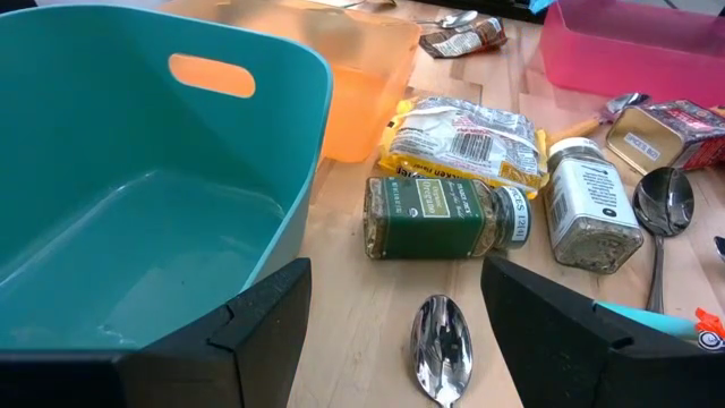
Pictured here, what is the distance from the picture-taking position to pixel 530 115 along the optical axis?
0.414 m

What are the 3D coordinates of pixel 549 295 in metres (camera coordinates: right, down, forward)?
(0.039, 0.019, 0.078)

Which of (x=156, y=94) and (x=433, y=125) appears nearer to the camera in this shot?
(x=156, y=94)

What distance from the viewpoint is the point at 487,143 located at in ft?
0.946

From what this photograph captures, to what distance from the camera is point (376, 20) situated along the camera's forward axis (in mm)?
408

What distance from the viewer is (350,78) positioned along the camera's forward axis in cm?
43.3

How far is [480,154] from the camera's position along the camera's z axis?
28.3 centimetres

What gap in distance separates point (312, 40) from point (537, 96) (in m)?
0.283

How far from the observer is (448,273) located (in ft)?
0.825

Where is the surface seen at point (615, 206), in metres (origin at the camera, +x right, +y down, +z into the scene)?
(0.172, 0.000, 0.250)

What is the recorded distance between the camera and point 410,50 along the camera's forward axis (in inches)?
14.58

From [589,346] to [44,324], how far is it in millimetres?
260

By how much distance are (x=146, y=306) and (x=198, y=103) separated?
0.134 metres

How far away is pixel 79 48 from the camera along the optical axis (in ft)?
0.696

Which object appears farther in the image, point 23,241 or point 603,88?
point 603,88

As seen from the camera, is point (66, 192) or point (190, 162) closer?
point (66, 192)

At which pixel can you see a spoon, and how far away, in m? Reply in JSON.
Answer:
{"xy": [441, 342], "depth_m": 0.201}

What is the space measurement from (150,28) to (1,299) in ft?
0.589
